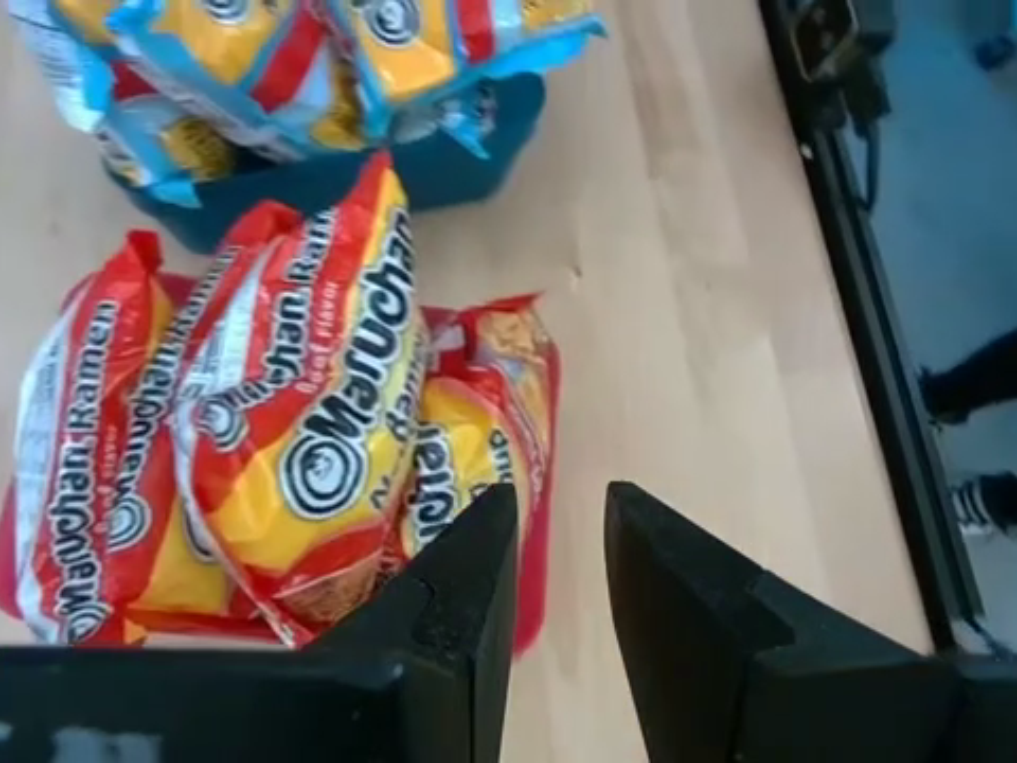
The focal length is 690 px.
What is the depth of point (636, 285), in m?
0.357
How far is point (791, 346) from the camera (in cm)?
36.0
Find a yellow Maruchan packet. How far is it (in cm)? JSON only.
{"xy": [297, 427], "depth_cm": 16.6}
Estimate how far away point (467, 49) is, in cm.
27.2
